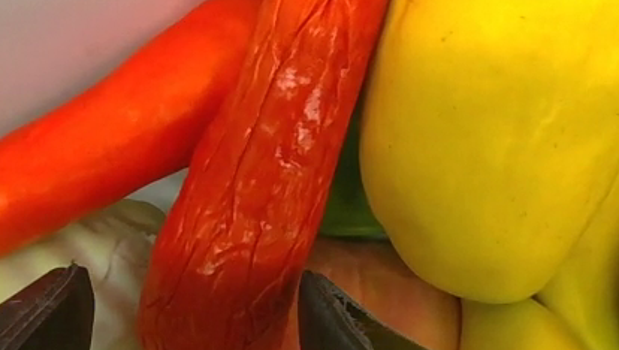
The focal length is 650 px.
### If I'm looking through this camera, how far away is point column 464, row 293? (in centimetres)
I'd say 15.8 centimetres.

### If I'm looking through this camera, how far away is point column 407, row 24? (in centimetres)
I'd say 13.4 centimetres.

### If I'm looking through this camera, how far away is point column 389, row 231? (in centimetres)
I'd say 15.5 centimetres.

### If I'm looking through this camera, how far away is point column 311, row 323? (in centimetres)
I'd say 12.3 centimetres.

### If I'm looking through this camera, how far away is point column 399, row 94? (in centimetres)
I'd say 13.6 centimetres.

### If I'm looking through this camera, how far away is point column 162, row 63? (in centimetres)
I'd say 15.4 centimetres.

